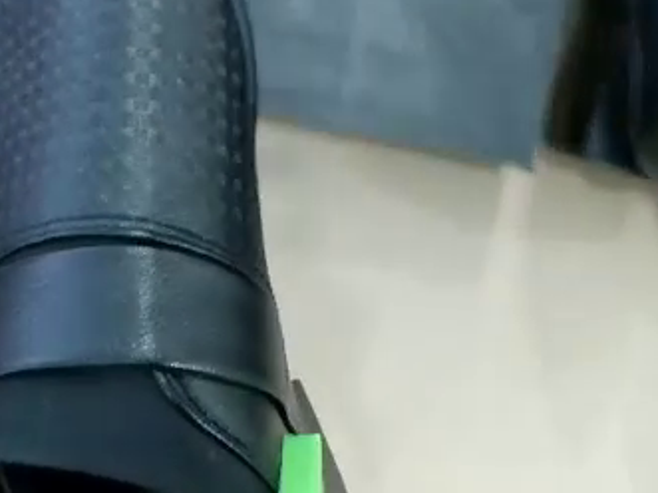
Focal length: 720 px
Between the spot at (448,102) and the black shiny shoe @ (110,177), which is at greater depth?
It would be the spot at (448,102).
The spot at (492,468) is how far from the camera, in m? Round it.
Looks like 0.41 m.
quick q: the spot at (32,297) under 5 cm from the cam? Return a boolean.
false
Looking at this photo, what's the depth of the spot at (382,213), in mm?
I'd estimate 410 mm.
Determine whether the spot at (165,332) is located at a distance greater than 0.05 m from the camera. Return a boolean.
true
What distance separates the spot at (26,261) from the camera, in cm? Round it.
Maybe 12 cm.
